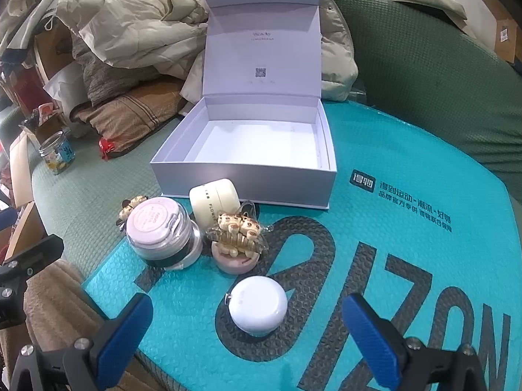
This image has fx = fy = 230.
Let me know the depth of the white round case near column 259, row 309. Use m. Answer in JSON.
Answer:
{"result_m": 0.173}
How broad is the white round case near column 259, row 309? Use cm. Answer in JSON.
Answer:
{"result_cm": 5.0}
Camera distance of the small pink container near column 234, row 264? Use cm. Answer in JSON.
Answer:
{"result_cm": 21.1}
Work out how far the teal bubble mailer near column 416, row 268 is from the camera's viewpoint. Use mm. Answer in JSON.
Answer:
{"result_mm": 208}
